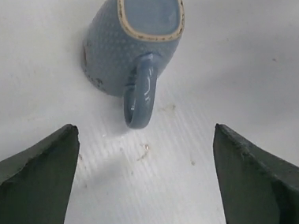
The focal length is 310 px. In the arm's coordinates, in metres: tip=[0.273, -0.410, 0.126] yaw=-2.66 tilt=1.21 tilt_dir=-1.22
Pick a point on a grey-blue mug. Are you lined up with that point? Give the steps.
Grey-blue mug: at (131, 35)
Going straight down, the gripper lands at: (106, 154)
Offset right in the image ≈ -0.005 m (as if seen from straight overhead; perspective puts the point's pixel right of the landing spot)
Offset up in the image ≈ 0.059 m
Image right, in the arm's axes = (cos(yaw), sin(yaw)) = (cos(-2.66), sin(-2.66)) = (-0.886, -0.463)
Image up, in the arm's axes = (-sin(yaw), cos(yaw)) = (0.463, -0.886)
Move = offset right · image right + offset up · image up = -0.005 · (-0.886, -0.463) + 0.059 · (0.463, -0.886) = (0.032, -0.050) m
Goal = tip + move = (0.273, -0.410) + (0.032, -0.050) = (0.305, -0.460) m
Distance to move = √(0.032² + (-0.050)²) = 0.059 m
Lined up (within 0.02 m)? 0.059 ≥ 0.02, so no
